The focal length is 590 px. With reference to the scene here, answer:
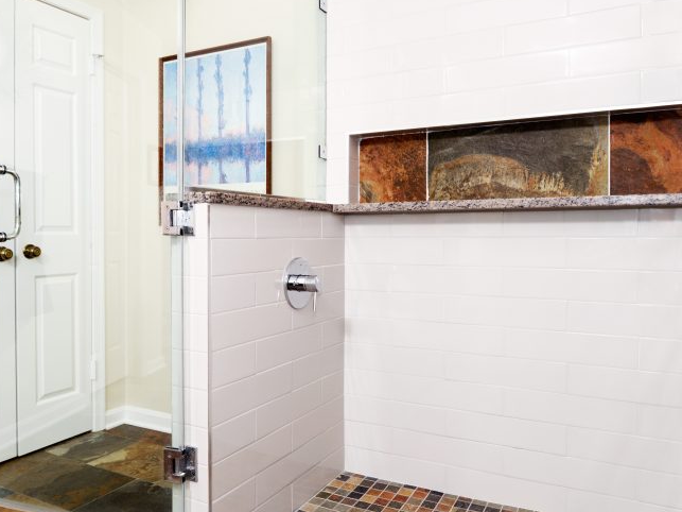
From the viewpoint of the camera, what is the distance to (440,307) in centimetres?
196

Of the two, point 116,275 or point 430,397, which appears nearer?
point 116,275

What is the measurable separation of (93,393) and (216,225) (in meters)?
0.59

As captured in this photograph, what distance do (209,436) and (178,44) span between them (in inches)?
39.2

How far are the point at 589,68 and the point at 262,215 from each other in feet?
3.40

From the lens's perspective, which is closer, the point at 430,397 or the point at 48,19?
the point at 48,19

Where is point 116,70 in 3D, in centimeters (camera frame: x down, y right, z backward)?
(-48, -59, -152)

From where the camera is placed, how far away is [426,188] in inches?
78.7

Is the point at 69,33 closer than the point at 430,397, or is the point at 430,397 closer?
the point at 69,33

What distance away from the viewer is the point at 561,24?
5.76ft

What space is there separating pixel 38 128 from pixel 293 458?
4.07 ft

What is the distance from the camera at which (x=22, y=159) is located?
1.70 metres

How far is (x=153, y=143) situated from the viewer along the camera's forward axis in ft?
4.88

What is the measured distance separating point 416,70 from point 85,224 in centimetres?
115

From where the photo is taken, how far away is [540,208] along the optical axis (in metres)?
1.76

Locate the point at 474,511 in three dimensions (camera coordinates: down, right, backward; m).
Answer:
(0.79, 0.41, -1.83)

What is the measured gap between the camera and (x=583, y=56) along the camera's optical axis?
1.73m

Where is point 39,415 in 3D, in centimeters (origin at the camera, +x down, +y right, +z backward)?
(46, -87, -168)

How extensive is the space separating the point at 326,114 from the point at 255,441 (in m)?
1.15

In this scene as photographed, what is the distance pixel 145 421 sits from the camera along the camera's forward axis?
153 cm

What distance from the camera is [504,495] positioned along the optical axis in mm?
1878
